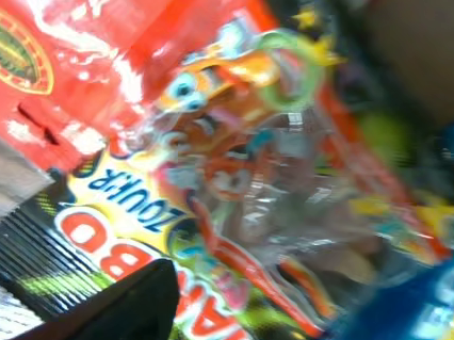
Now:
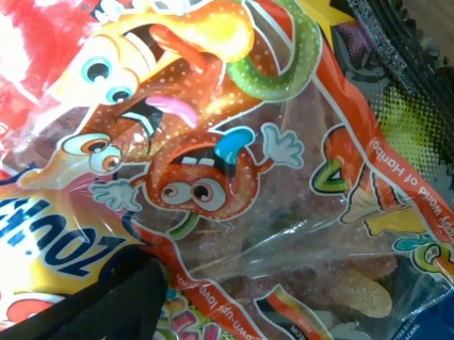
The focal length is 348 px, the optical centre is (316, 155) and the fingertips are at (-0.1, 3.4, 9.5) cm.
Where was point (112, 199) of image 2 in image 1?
[180, 181]
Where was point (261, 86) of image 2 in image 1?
[280, 103]
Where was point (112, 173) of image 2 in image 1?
[183, 161]
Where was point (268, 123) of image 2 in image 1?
[281, 128]
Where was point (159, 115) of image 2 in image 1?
[215, 122]
